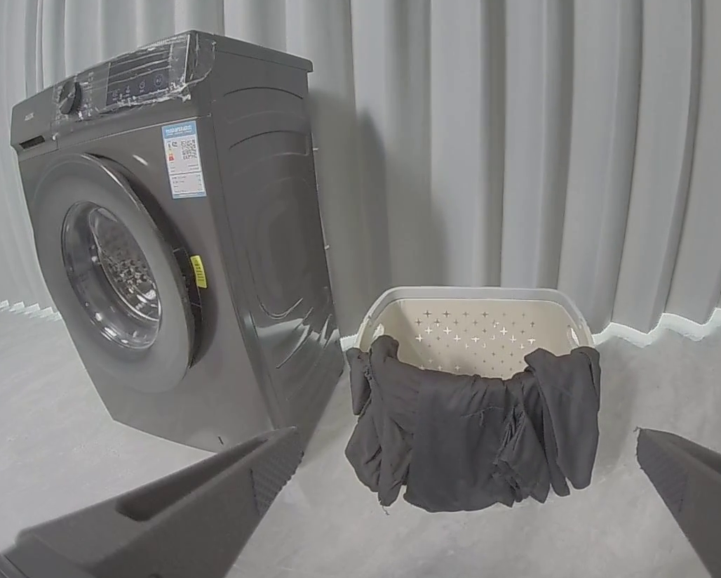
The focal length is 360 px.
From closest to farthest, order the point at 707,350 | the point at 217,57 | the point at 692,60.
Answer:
1. the point at 217,57
2. the point at 692,60
3. the point at 707,350

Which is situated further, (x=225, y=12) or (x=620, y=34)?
(x=225, y=12)

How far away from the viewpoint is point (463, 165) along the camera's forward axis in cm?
92.4

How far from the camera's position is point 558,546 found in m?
0.52

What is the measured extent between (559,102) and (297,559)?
46.90 inches

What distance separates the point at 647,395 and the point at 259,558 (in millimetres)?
987

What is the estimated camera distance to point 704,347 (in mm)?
841

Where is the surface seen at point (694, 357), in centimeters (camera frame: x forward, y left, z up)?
(82.5, -101.2, -24.8)

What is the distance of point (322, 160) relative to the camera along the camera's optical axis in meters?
0.99

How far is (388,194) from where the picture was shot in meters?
0.99

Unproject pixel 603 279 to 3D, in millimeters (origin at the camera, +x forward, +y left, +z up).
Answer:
(935, -721, 17)

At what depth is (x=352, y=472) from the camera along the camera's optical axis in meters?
0.79

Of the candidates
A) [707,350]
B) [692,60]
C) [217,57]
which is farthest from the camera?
[707,350]

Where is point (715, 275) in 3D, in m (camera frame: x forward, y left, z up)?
(0.821, -1.126, 0.014)

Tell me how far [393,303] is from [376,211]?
38.9 cm

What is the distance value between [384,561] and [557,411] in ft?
1.38

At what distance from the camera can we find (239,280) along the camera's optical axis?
0.63 m

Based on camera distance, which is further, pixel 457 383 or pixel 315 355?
pixel 315 355

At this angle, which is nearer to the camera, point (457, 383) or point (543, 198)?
point (457, 383)

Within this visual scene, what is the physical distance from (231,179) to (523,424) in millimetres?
584

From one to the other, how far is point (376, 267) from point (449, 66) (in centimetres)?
62.5

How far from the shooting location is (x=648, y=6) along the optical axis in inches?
23.82

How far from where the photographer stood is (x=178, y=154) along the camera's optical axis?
527 millimetres
